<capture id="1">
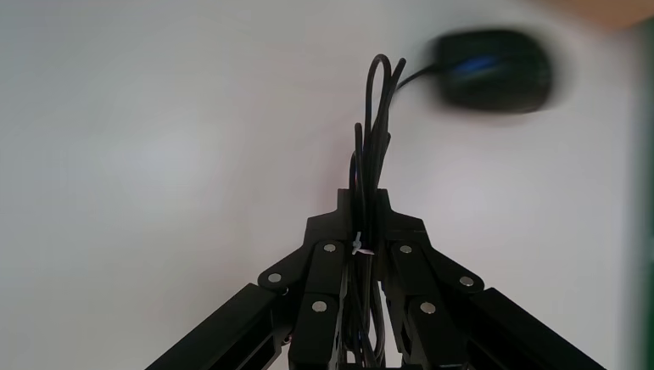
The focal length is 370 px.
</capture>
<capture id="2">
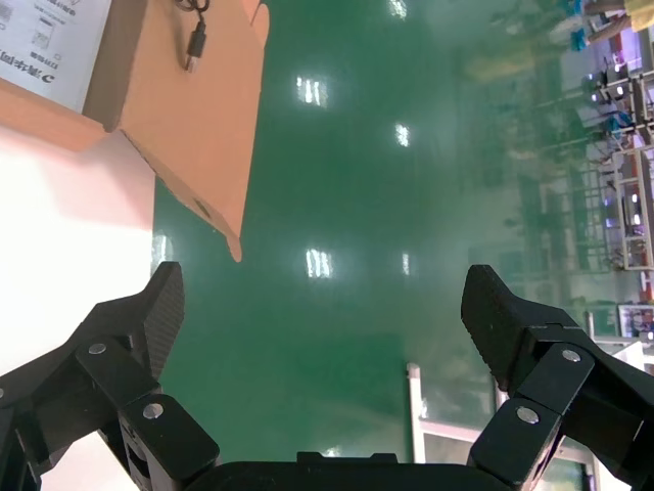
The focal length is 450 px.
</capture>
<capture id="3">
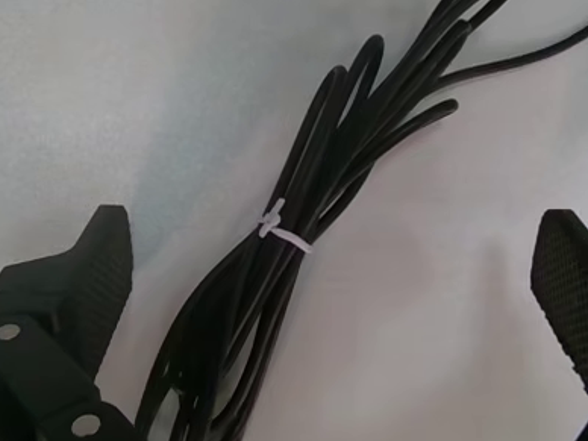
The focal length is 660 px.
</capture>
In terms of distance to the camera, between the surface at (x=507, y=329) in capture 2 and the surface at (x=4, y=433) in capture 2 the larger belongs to the surface at (x=507, y=329) in capture 2.
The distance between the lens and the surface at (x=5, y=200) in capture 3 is 16.5 cm.
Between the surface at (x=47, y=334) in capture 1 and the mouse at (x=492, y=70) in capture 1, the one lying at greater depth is the mouse at (x=492, y=70) in capture 1.
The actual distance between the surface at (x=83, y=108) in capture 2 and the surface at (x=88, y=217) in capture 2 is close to 7.3 cm.
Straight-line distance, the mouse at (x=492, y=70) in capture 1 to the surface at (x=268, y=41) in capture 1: 14.7 cm.
